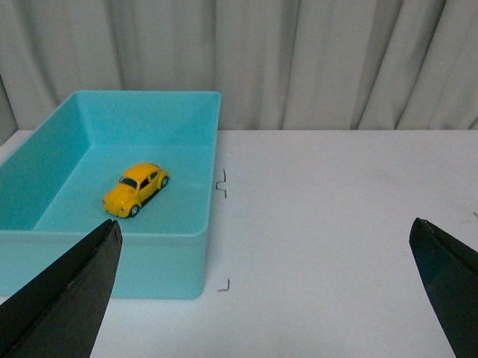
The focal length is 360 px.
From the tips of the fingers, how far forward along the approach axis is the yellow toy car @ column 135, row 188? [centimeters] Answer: 28.9
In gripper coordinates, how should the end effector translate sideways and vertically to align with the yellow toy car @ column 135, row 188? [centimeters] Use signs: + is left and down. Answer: +12.3, +20.4
